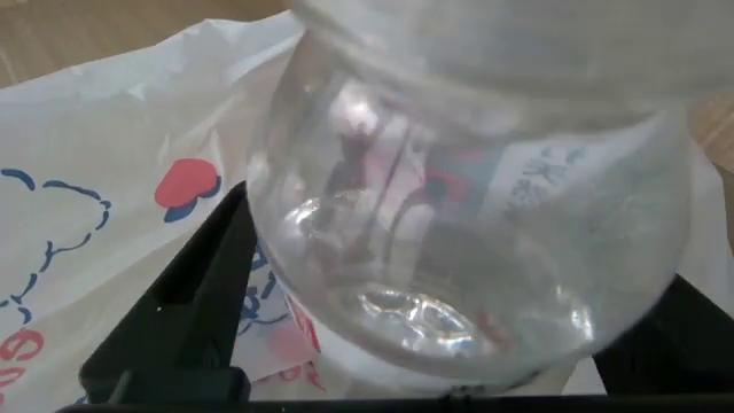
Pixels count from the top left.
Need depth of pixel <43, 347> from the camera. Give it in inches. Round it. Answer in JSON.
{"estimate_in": 6}
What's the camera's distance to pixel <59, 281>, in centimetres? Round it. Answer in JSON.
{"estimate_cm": 14}
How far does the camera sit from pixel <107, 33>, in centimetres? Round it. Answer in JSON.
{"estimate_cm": 34}
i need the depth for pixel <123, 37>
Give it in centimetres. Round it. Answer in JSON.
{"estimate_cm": 34}
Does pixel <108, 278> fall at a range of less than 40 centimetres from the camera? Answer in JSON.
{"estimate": true}
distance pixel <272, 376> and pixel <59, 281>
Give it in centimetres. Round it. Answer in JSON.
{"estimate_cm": 9}
